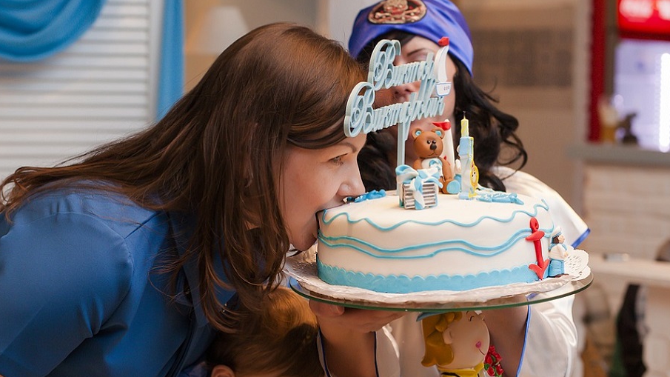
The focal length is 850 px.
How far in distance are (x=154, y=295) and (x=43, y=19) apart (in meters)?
2.24

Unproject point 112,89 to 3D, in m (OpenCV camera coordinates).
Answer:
(-0.92, -0.41, 3.53)

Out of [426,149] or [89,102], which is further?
[89,102]

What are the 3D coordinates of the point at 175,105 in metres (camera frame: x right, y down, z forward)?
(-0.28, -0.14, 1.48)

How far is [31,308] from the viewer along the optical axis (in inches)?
48.2

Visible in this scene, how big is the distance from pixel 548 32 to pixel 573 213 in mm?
4412

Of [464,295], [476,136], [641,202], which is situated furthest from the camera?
[641,202]

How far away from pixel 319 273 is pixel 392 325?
14.4 inches

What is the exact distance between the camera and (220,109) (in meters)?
1.36

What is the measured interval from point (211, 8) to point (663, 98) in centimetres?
580

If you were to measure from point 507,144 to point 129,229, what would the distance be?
105 centimetres

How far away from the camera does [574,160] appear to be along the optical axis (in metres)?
5.90

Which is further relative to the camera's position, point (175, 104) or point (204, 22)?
point (204, 22)

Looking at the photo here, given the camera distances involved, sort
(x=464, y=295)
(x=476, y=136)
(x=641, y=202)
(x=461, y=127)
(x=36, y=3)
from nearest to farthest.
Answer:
1. (x=464, y=295)
2. (x=461, y=127)
3. (x=476, y=136)
4. (x=36, y=3)
5. (x=641, y=202)

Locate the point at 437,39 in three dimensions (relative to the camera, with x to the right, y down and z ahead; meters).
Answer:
(0.21, -0.31, 1.78)

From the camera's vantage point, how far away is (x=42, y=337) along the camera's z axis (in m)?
1.25

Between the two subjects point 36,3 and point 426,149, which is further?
point 36,3

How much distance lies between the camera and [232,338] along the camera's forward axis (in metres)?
1.63

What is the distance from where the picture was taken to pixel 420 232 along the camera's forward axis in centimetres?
135

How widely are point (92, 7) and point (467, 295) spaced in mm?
2571

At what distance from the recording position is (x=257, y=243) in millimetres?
1432

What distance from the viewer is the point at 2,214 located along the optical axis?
4.69ft

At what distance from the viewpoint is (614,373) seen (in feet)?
12.7
